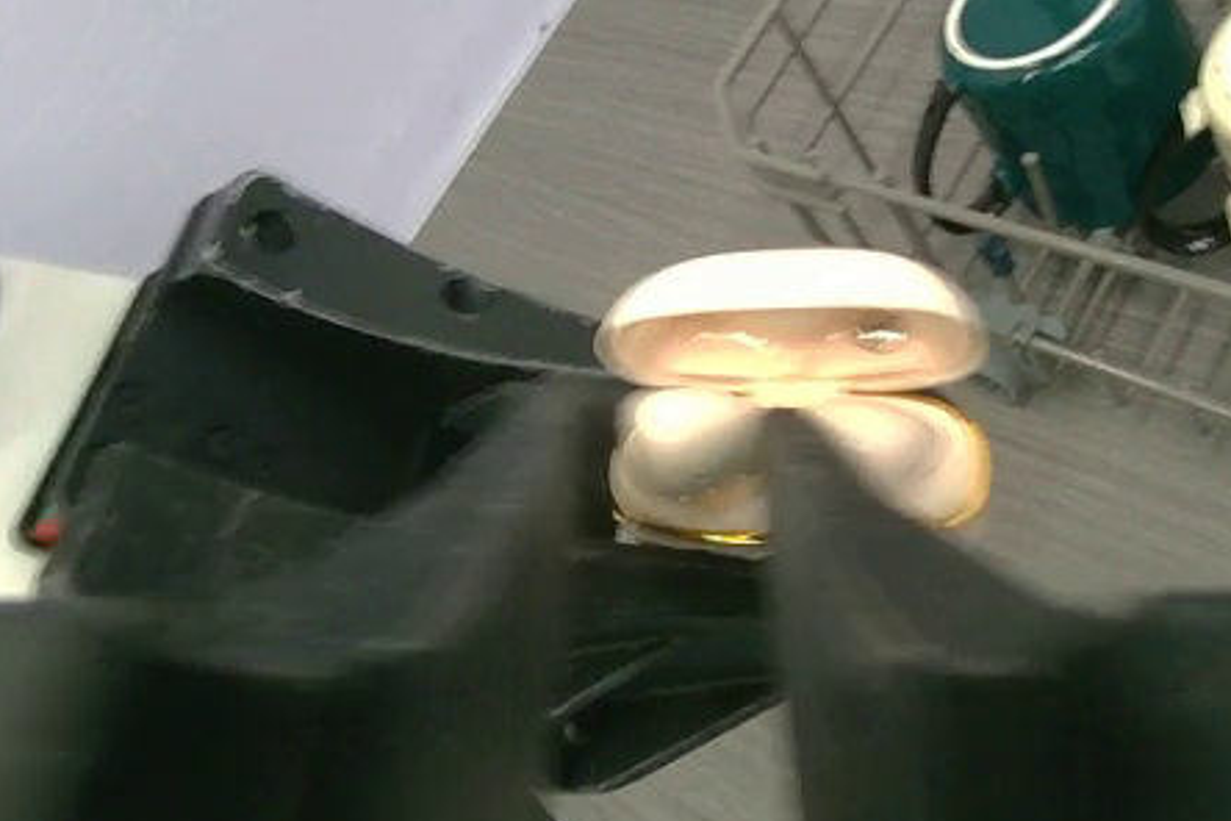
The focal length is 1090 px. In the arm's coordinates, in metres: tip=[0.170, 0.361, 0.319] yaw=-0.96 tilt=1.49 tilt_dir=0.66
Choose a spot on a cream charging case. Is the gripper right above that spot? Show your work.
Cream charging case: at (830, 334)
Going straight down, the gripper lands at: (670, 443)
Error right in the image ≈ 0.024 m
Error up in the image ≈ 0.011 m
Image right, in the arm's axes = (cos(yaw), sin(yaw)) = (cos(-0.96), sin(-0.96)) = (0.574, -0.819)
Image up, in the arm's axes = (-sin(yaw), cos(yaw)) = (0.819, 0.574)
Move = error right · image right + error up · image up = 0.024 · (0.574, -0.819) + 0.011 · (0.819, 0.574) = (0.023, -0.013) m
New position = tip + move = (0.170, 0.361) + (0.023, -0.013) = (0.193, 0.348) m
Distance to move = √(0.023² + (-0.013)²) = 0.026 m
Lined up (within 0.02 m)? 0.026 ≥ 0.02, so no
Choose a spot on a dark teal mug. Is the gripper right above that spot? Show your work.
Dark teal mug: at (1071, 56)
Going straight down, the gripper lands at: (670, 443)
Error right in the image ≈ 0.059 m
Error up in the image ≈ 0.209 m
Image right, in the arm's axes = (cos(yaw), sin(yaw)) = (cos(-0.96), sin(-0.96)) = (0.574, -0.819)
Image up, in the arm's axes = (-sin(yaw), cos(yaw)) = (0.819, 0.574)
Move = error right · image right + error up · image up = 0.059 · (0.574, -0.819) + 0.209 · (0.819, 0.574) = (0.205, 0.072) m
New position = tip + move = (0.170, 0.361) + (0.205, 0.072) = (0.375, 0.433) m
Distance to move = √(0.205² + 0.072²) = 0.217 m
Lined up (within 0.02 m)? 0.217 ≥ 0.02, so no
